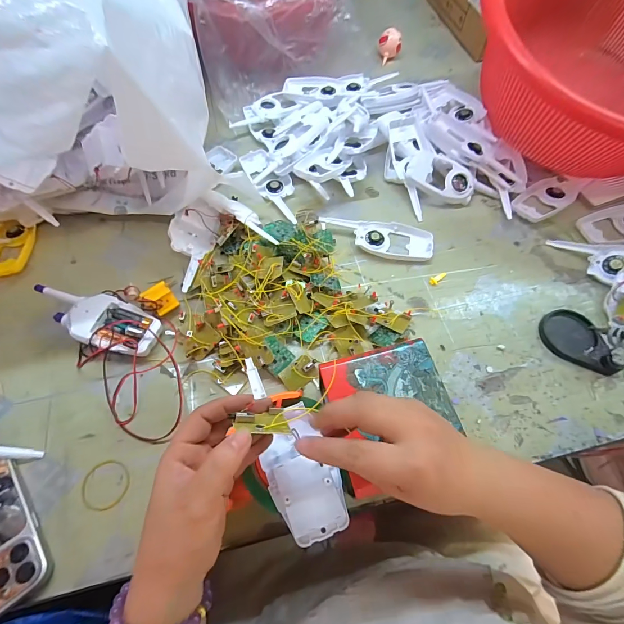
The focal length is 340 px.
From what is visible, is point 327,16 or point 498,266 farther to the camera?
point 327,16

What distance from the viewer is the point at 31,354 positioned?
1.414ft

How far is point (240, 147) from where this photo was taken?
60.5cm

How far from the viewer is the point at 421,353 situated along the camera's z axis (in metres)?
0.324

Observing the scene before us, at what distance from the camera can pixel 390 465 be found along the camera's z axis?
0.201 metres

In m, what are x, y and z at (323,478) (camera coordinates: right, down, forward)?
(0.010, 0.144, 0.290)

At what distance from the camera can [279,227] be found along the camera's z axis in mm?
482

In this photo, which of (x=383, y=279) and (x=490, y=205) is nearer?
(x=383, y=279)

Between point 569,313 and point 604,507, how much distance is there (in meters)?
0.261

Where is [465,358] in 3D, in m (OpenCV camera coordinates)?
(0.191, 0.059, 0.418)

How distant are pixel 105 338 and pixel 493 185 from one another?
59.3 centimetres

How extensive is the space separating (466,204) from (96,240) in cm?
57.6

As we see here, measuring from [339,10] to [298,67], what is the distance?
11.0 centimetres

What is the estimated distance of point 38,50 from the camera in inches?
10.40

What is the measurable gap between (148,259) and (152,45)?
26.0 centimetres

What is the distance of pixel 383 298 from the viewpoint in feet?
1.514

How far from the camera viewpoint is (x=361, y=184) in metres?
0.552

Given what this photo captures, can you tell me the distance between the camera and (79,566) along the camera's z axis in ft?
1.088

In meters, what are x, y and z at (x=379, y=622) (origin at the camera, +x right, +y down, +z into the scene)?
(0.052, 0.239, 0.258)

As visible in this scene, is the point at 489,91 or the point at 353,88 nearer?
the point at 489,91

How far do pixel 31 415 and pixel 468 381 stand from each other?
519 mm

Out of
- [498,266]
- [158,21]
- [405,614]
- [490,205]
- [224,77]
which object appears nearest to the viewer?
[405,614]

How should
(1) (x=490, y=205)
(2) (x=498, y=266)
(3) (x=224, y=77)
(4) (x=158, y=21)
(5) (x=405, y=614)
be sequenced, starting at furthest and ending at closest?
(3) (x=224, y=77)
(1) (x=490, y=205)
(2) (x=498, y=266)
(4) (x=158, y=21)
(5) (x=405, y=614)
